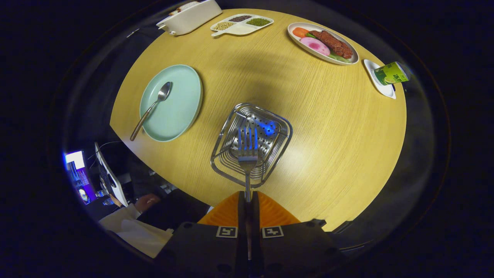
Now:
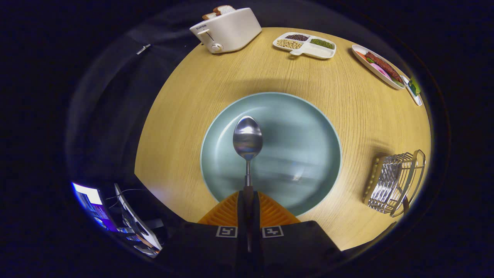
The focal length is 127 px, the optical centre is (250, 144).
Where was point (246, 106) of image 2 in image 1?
[165, 76]
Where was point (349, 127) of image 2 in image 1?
[224, 88]
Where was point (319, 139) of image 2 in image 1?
[194, 95]
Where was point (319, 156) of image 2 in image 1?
[192, 105]
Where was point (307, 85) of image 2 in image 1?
[209, 58]
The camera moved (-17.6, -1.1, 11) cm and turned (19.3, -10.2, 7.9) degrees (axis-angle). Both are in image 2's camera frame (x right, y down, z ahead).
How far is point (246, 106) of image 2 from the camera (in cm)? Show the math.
In image 1: (165, 76)
Lens distortion: too large to triangulate
Depth by eye ≈ 18.9 cm
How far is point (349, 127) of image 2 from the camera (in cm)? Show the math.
In image 1: (224, 88)
Lens distortion: too large to triangulate
Depth by eye ≈ 15.2 cm
